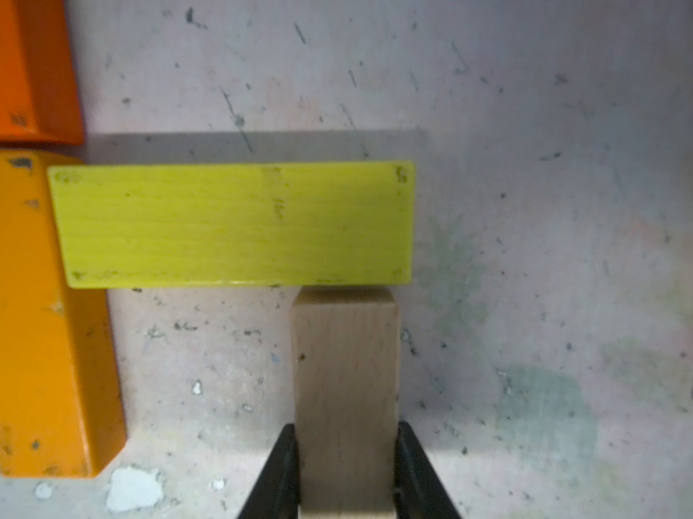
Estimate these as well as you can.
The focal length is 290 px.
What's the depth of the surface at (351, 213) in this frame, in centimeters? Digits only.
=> 7.3
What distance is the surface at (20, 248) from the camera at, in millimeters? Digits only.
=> 72
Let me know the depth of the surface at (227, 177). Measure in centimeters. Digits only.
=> 7.1
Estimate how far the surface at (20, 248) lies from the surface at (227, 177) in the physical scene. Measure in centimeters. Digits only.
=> 5.6
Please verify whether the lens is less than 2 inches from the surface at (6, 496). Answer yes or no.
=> no
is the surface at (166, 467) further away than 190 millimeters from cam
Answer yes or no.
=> no
